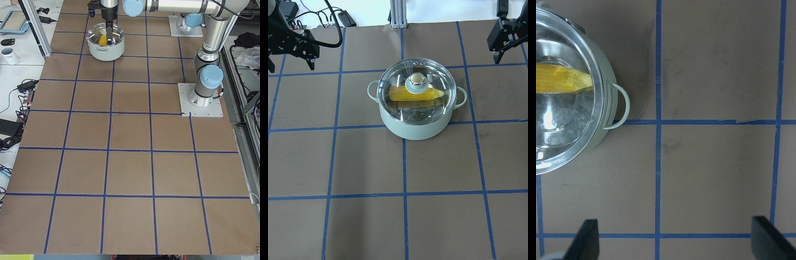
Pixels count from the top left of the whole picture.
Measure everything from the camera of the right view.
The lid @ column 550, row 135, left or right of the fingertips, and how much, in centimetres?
left: 18.1

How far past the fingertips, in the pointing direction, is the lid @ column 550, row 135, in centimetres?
25.1

